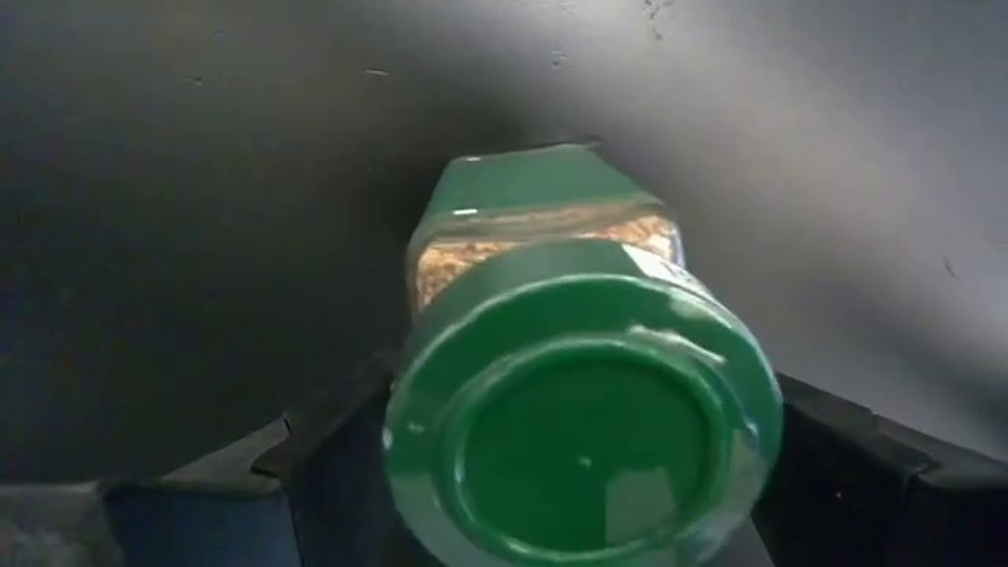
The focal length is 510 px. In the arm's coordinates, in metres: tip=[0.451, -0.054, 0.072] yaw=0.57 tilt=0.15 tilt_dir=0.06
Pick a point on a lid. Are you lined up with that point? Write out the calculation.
Lid: pixel (583, 418)
Spot straight below the gripper: (555, 377)
Error right in the image ≈ -0.006 m (measured parallel to the ground, though from here the point appears right of the landing spot)
Error up in the image ≈ 0.020 m (measured parallel to the ground, though from here the point appears below the landing spot)
Image right, in the arm's axes = (cos(yaw), sin(yaw)) = (cos(0.57), sin(0.57)) = (0.842, 0.540)
Image up, in the arm's axes = (-sin(yaw), cos(yaw)) = (-0.540, 0.842)
Move = error right * image right + error up * image up = -0.006 * (0.842, 0.540) + 0.020 * (-0.540, 0.842) = (-0.016, 0.014) m
Goal = tip + move = (0.451, -0.054) + (-0.016, 0.014) = (0.435, -0.040) m
Distance to move = sqrt((-0.016)^2 + 0.014^2) = 0.021 m
Lined up (within 0.02 m)? 0.021 >= 0.02, so no
